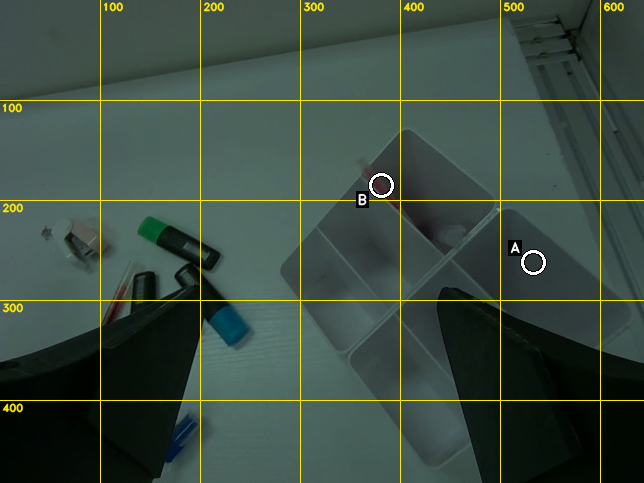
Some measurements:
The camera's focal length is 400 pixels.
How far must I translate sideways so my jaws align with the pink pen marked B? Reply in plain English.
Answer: 48 millimeters right, more or less.
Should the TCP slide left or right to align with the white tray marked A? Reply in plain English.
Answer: Right, that's it.
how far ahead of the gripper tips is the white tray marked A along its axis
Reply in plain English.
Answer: Still 83 millimeters.
